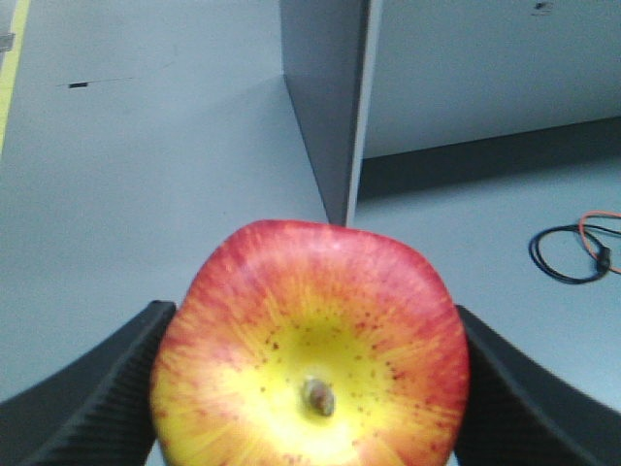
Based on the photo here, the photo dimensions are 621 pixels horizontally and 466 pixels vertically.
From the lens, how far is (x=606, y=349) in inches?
46.17

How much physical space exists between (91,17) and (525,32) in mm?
1655

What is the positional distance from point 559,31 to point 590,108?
413 millimetres

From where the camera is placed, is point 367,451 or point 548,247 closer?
point 367,451

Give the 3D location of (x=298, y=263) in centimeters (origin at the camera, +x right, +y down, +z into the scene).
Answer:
(-0.2, 0.9, 10.0)

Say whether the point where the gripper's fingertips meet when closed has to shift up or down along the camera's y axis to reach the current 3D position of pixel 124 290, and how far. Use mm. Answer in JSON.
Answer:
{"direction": "down", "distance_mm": 158}

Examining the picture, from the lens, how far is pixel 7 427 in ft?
0.215

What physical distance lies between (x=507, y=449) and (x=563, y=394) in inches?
0.53

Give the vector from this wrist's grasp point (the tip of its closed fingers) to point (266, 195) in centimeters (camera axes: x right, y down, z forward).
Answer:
(-12.9, -9.9, 131.5)

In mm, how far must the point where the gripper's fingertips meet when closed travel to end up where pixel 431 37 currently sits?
1240

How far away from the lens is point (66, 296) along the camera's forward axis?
4.068 ft

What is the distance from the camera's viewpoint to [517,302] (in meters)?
1.243

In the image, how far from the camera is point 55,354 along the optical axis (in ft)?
3.776

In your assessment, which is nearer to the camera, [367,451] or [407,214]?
[367,451]

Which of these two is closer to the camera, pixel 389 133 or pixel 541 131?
pixel 389 133

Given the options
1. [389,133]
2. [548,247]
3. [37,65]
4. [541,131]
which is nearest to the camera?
[548,247]

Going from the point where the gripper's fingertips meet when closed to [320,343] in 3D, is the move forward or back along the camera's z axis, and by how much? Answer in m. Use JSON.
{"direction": "back", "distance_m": 0.025}

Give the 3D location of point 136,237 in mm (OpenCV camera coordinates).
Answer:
(-485, 53, 1345)

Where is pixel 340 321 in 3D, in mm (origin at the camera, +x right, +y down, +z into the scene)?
(6, 21, 96)

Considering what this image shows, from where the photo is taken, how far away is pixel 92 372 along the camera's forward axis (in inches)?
3.27

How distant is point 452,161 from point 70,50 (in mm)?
1481

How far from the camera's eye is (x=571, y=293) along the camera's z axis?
1.259 meters

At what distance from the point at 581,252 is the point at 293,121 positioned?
0.959m

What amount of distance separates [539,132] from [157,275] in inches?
50.79

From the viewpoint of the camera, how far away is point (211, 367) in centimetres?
9.0

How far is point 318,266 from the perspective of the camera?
0.327 feet

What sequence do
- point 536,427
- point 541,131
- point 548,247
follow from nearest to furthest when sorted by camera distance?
point 536,427, point 548,247, point 541,131
